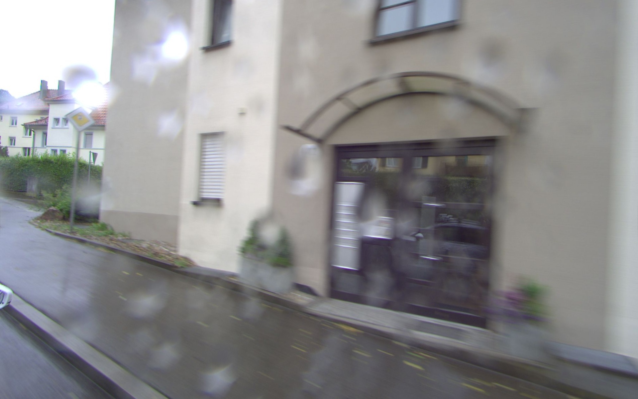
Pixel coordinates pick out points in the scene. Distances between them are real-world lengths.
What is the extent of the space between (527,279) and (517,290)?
160mm

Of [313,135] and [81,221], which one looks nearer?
[313,135]

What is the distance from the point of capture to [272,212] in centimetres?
517

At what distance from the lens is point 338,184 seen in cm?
476

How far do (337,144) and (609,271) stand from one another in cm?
334

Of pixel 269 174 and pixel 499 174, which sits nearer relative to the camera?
pixel 499 174

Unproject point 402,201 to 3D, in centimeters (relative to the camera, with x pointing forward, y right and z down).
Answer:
(434, 109, -8)

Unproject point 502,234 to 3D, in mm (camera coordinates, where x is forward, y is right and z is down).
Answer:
(3683, 2047, 283)

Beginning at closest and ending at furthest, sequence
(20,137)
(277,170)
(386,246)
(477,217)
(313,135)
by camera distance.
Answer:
(386,246), (313,135), (277,170), (477,217), (20,137)

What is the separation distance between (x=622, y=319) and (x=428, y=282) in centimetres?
365

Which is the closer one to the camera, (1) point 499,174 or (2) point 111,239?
(1) point 499,174

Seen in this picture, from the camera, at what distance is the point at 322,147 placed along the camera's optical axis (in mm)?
4776

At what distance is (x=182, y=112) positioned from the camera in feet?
23.1

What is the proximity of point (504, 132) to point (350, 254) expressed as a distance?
92.4 inches

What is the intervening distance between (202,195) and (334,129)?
291 cm

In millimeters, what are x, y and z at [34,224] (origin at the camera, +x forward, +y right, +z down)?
(8496, -7418, 408)

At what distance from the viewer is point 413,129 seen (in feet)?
13.8

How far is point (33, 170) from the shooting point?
63.3 feet

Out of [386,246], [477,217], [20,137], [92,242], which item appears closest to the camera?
[386,246]

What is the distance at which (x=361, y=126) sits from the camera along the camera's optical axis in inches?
178

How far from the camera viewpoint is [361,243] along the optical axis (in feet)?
14.9

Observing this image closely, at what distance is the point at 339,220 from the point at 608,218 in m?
2.94

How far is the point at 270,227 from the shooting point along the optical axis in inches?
204
